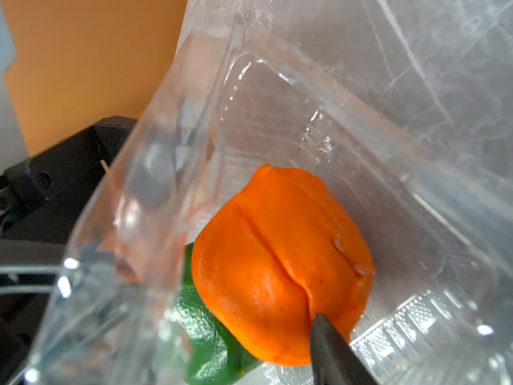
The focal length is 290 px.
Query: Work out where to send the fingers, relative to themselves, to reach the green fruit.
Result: Measured from the fingertips in the gripper frame, the green fruit lies 0.006 metres left, 0.046 metres down and 0.019 metres forward.
